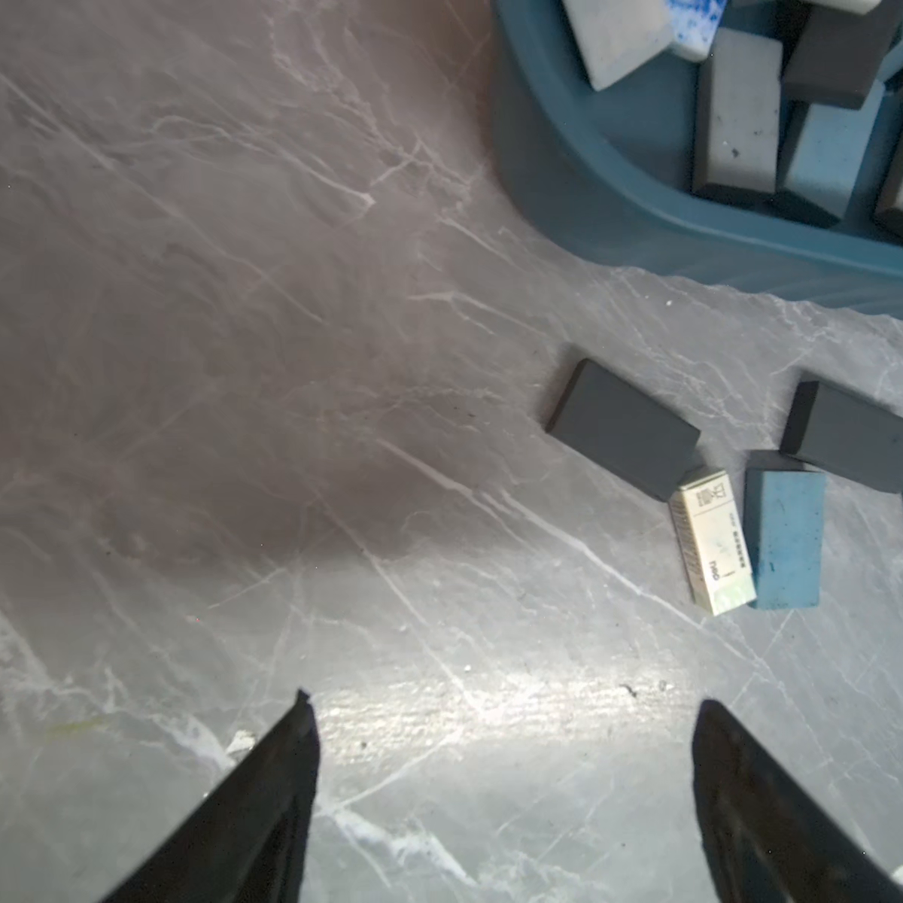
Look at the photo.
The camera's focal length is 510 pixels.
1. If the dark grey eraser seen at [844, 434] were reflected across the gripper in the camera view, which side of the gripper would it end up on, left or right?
left
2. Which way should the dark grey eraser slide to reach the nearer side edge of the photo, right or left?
right
